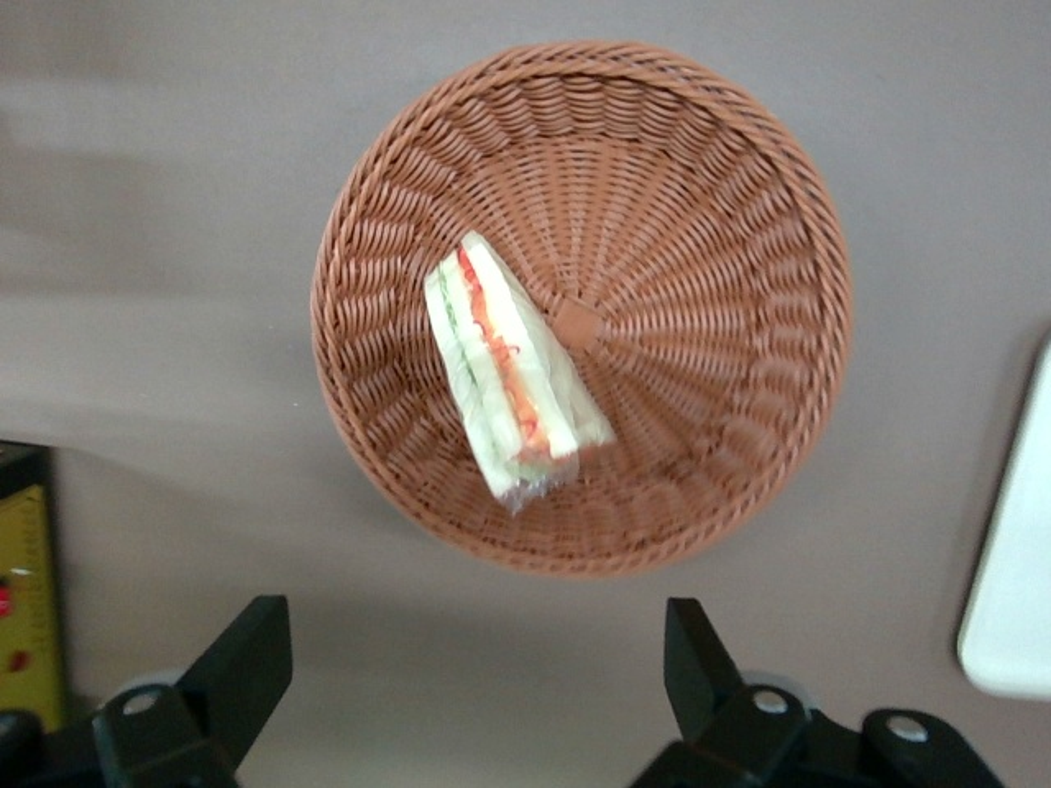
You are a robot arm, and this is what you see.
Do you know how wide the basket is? ~11.4 inches
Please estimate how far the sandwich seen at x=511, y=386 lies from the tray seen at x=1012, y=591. ~15.2 inches
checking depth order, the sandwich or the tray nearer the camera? the sandwich
